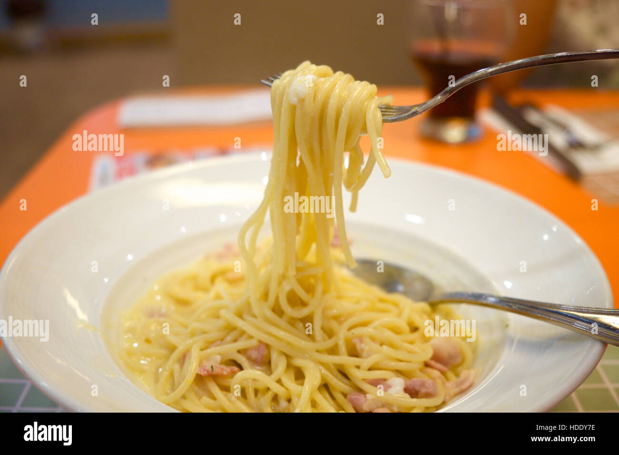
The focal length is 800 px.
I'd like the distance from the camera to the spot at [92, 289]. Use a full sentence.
Seen from the camera, the spot at [92, 289] lies at a depth of 38 centimetres.
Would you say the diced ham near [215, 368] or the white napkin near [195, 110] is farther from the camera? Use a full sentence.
Checking the diced ham near [215, 368] against the white napkin near [195, 110], the farther from the camera turns out to be the white napkin.
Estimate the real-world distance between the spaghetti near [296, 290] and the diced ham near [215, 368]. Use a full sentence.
The actual distance between the spaghetti near [296, 290] and the diced ham near [215, 368] is close to 5 centimetres.
